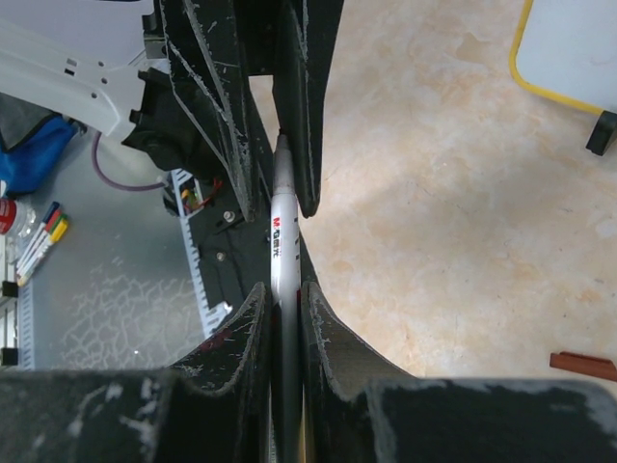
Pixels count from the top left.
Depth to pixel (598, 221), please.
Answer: 33.0 cm
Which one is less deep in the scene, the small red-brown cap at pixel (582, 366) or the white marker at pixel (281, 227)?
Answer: the white marker
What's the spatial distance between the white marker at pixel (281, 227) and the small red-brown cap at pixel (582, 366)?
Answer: 28.2 cm
